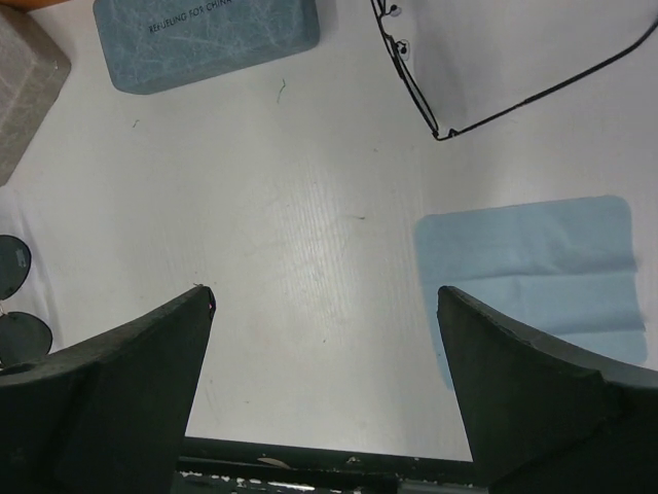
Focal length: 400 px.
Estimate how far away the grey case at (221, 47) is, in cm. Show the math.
Real size ≈ 15.5 cm
Edge pixels: (103, 47), (311, 47)
Apparent size = 311 - 103 = 208 px
Depth = focal length * real size / apparent size = 400 * 15.5 / 208 = 29.8 cm
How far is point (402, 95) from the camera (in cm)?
27.3
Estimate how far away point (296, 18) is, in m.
0.25
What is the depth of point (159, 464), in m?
0.10
